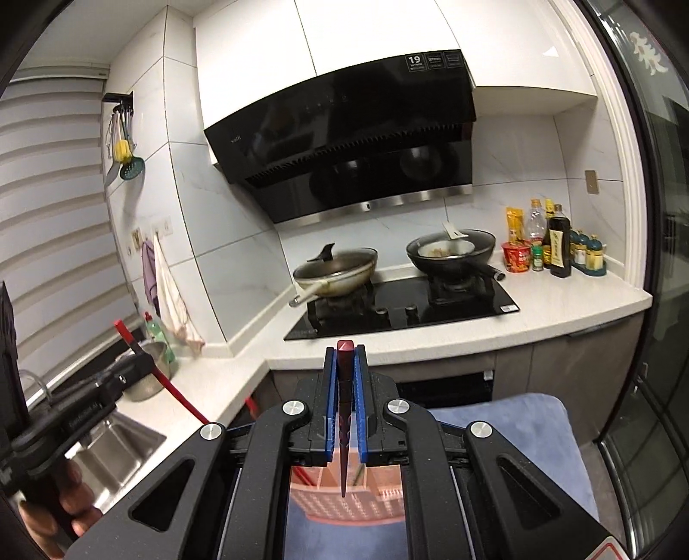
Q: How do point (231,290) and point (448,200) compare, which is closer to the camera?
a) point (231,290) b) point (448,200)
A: a) point (231,290)
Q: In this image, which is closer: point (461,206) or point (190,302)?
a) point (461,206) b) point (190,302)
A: b) point (190,302)
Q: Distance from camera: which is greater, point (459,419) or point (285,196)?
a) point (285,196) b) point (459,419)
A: a) point (285,196)
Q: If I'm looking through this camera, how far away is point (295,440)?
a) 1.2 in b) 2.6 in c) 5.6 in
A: b) 2.6 in
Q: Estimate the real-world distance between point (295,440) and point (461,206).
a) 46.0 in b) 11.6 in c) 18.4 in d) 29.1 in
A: a) 46.0 in
